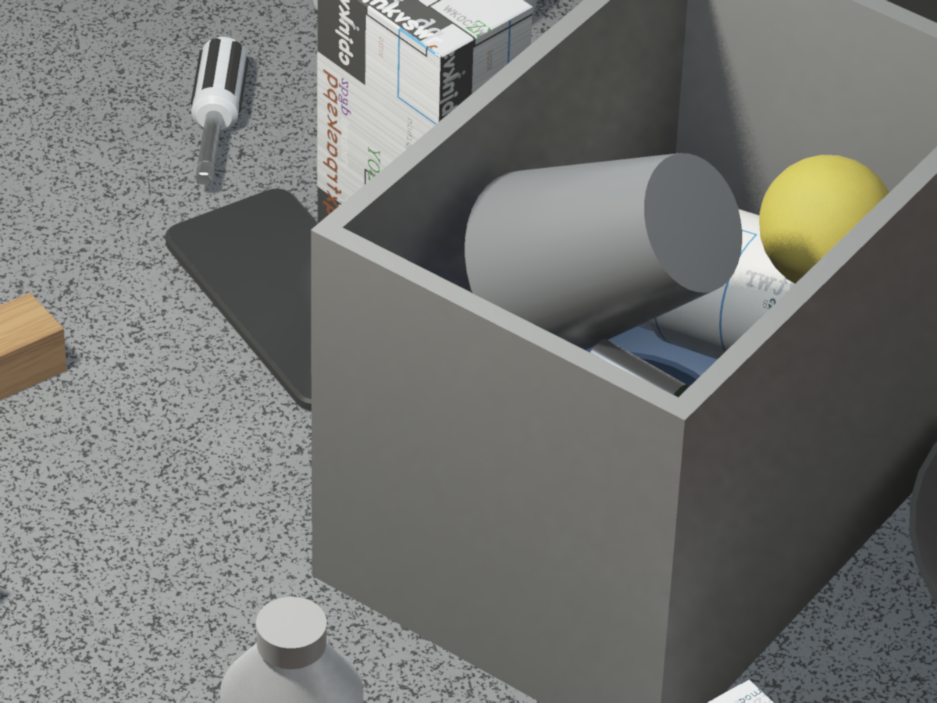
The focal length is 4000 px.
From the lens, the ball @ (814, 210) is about 1.86 m away.
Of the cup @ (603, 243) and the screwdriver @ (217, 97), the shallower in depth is the cup.
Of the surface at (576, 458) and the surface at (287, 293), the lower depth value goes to the surface at (576, 458).
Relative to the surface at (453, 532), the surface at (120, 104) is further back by 0.35 m.
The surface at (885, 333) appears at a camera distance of 1.85 m.
